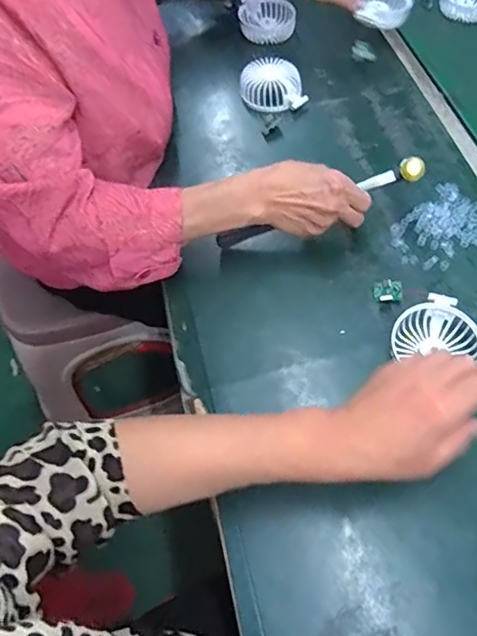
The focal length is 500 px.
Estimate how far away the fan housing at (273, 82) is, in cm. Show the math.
Edge pixels: (240, 95), (307, 95)
Real size ~ 9.7 cm
Size in pixels = 307 - 240 = 67 px
Depth = focal length * real size / size in pixels = 500 * 9.7 / 67 = 72.4 cm
